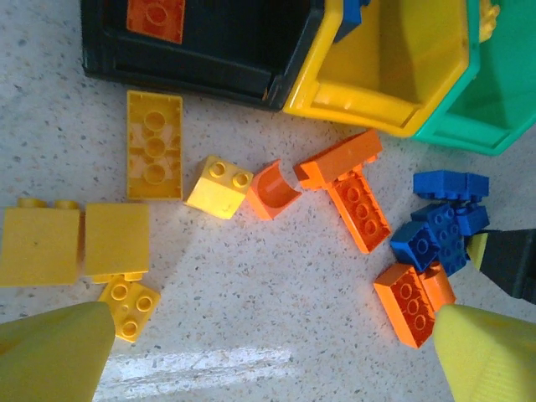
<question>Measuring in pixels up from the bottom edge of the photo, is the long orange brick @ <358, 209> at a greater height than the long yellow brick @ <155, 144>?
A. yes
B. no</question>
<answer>B</answer>
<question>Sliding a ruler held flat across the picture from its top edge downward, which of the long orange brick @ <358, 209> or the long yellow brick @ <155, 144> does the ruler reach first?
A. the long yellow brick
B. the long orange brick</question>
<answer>A</answer>
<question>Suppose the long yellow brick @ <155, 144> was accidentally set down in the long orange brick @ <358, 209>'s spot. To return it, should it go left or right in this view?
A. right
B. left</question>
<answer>B</answer>
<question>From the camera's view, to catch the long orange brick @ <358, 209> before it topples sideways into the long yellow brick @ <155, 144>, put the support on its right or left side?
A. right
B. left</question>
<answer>B</answer>
